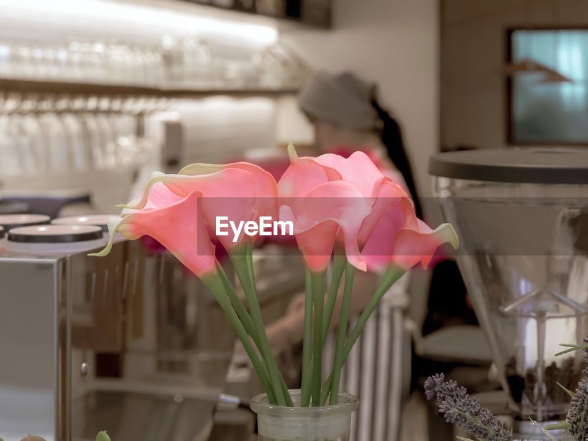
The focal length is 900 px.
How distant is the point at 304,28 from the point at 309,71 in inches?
16.7

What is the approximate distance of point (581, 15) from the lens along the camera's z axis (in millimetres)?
5669

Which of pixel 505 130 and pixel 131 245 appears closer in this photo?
pixel 131 245

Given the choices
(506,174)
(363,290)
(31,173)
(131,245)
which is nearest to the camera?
(506,174)

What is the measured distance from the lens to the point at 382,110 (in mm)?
3466

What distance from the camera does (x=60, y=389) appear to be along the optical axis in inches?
33.9

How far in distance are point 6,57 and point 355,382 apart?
5.01 ft

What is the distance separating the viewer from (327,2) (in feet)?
19.1

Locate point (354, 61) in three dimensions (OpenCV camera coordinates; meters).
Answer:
(0.40, -1.06, 5.94)

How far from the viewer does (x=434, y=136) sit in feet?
19.0

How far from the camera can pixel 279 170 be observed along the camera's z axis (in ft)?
11.1

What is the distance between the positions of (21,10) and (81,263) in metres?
2.72

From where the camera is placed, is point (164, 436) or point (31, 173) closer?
point (164, 436)

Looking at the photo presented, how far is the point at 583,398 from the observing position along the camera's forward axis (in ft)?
1.79

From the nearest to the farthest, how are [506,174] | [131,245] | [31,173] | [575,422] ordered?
[575,422] → [506,174] → [131,245] → [31,173]

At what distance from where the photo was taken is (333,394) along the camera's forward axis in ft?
2.15

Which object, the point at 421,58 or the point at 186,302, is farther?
the point at 421,58

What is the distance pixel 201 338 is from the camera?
119 cm

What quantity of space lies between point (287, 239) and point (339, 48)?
291 centimetres

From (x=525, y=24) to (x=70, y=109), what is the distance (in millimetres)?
3316

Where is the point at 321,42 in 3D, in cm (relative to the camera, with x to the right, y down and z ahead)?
(19, -119, 599)

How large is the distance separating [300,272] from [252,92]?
2.03 meters

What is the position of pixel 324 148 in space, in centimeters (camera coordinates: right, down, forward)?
(10, -24, 301)
